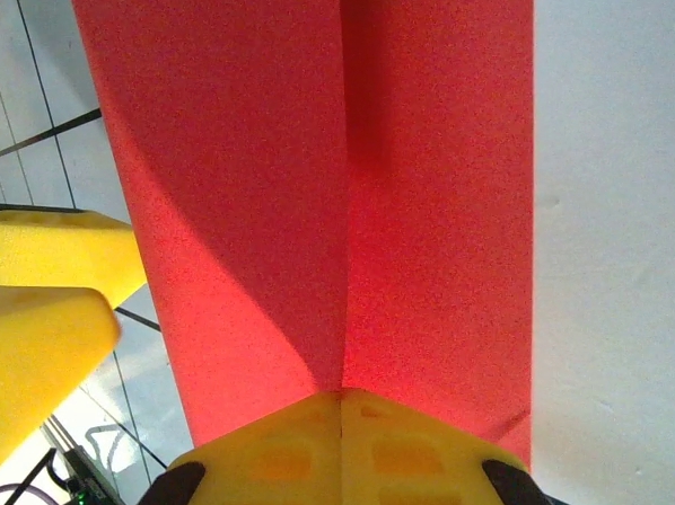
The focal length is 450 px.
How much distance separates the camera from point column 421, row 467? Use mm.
~68 mm
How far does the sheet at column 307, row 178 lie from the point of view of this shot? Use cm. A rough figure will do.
~10 cm
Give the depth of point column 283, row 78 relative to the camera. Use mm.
~90 mm
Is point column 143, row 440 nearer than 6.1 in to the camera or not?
no
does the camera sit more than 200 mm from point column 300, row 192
no
